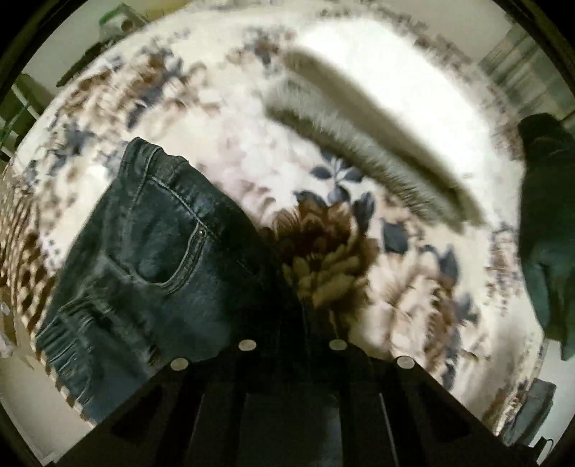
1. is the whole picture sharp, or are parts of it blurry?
parts are blurry, especially near the edges
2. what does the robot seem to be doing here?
it looks like it's handling or folding a dark piece of clothing on a bed.
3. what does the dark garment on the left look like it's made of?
it looks like dark denim or a similar fabric.
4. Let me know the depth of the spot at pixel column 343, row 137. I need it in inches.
About 10.3 inches
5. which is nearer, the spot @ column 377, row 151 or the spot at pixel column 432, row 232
The spot @ column 377, row 151
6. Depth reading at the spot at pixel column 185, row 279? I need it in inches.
About 6.0 inches
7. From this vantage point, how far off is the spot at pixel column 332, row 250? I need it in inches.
About 10.1 inches
